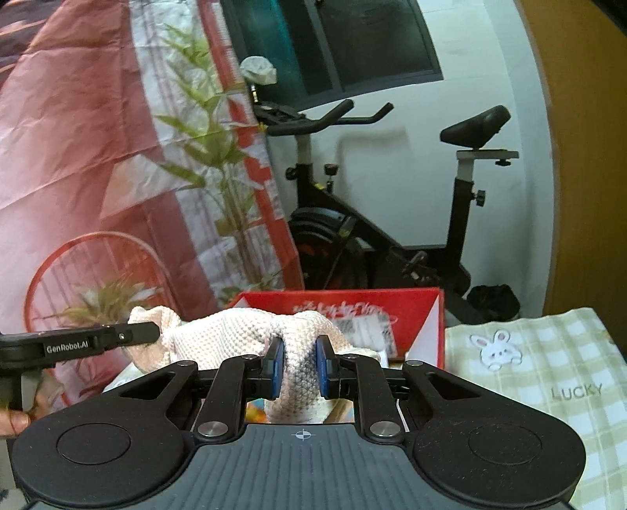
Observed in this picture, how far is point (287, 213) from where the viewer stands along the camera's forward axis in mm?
1187

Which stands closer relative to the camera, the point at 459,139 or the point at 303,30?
the point at 459,139

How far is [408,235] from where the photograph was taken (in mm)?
1231

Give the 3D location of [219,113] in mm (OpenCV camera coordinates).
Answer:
(-255, -507, 795)

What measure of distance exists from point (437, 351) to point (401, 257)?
593 mm

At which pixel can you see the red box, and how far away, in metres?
(415, 314), 0.356 metres

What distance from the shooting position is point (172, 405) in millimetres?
63

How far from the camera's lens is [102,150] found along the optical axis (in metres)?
0.531

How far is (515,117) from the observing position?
74.2 cm

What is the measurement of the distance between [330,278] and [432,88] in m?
0.892

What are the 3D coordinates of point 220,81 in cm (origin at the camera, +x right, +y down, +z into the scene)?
(-26.0, -63.1, 77.9)

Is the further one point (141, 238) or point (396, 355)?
point (141, 238)

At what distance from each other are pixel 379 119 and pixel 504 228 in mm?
672

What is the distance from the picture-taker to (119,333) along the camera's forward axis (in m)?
0.184

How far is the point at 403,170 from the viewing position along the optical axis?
1.111 m

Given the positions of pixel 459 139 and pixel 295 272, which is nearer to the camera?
pixel 459 139

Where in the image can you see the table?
(548,373)

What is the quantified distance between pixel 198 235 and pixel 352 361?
30.37 inches

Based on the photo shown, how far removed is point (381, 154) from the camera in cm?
113.1
